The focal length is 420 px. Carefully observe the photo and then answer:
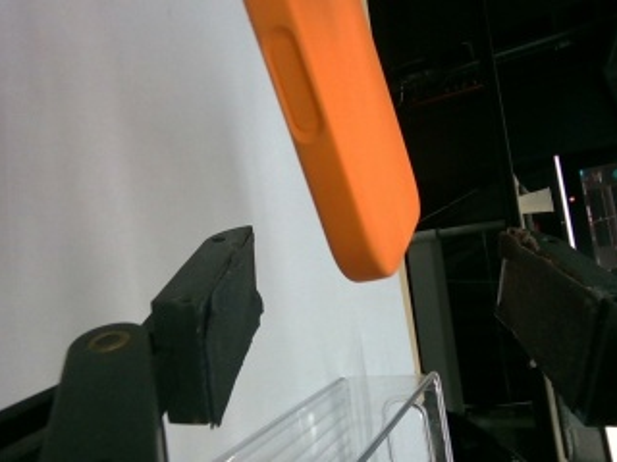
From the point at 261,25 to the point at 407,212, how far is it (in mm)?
69

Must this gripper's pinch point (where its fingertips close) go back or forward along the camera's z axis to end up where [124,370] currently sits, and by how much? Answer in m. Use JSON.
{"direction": "back", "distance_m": 0.050}

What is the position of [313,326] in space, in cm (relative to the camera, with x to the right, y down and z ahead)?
(0.4, 6.8, 29.8)

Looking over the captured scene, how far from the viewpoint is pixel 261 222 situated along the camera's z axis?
0.875 feet

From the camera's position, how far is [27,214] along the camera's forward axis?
0.503 ft

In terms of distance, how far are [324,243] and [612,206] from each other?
1.503m

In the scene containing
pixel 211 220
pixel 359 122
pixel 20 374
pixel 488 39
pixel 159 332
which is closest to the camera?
pixel 159 332

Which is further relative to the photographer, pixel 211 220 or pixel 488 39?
pixel 488 39

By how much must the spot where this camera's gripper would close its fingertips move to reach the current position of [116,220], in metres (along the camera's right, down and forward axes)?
(-0.098, -0.013, 0.071)

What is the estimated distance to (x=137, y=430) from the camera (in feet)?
0.170

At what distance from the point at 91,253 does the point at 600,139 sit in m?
1.669

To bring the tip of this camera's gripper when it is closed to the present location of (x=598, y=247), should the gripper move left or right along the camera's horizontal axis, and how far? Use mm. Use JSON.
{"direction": "right", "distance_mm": 1018}

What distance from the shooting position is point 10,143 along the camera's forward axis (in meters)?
0.152

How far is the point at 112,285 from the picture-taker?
0.577 feet

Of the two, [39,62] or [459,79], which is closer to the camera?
[39,62]

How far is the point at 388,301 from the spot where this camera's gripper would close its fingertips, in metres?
0.328

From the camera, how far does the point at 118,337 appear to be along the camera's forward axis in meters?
0.068

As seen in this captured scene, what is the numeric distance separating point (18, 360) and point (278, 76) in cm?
12.8

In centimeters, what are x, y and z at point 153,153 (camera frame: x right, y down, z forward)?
(-7.3, -3.7, 20.4)

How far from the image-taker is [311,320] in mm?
298

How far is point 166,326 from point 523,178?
1.712m

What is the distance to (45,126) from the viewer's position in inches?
6.43

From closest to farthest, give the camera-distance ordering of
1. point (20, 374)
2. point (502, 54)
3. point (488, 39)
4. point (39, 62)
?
point (20, 374)
point (39, 62)
point (488, 39)
point (502, 54)

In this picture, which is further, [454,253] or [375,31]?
[454,253]

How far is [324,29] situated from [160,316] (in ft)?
0.240

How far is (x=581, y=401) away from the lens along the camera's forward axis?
7.0cm

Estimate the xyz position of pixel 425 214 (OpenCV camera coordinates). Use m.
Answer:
(0.540, -0.075, 1.890)
